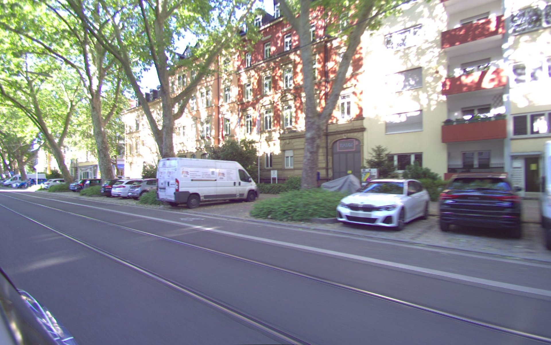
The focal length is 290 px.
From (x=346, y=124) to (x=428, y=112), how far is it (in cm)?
566

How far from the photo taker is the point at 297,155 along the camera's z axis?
81.4ft

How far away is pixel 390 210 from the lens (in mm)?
7712

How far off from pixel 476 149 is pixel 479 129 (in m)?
2.20

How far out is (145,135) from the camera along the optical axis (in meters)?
44.7

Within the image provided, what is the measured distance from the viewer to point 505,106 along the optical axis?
15.9 metres

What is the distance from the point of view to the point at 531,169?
56.4ft

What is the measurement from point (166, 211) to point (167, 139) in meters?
5.32

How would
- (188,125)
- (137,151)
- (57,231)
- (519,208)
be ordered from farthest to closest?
(137,151), (188,125), (57,231), (519,208)

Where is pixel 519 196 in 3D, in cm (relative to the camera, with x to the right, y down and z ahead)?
(588, 58, 677)

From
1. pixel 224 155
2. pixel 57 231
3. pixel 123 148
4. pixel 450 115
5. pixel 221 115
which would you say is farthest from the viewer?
pixel 123 148

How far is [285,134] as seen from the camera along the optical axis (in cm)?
2570

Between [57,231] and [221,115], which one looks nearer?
[57,231]

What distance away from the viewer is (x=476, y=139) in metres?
16.1

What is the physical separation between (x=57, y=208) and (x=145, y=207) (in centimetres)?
410

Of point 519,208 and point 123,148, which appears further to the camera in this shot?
point 123,148

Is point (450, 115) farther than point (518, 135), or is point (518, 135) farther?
point (450, 115)

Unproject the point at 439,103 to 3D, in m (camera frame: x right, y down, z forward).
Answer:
(10.54, -4.11, 17.92)

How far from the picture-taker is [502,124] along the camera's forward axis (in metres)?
15.3

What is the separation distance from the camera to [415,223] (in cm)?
909

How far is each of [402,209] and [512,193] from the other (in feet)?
7.86

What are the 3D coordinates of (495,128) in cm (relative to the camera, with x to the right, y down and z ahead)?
(1215, -226, 1548)

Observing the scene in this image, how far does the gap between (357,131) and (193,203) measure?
13.3 metres
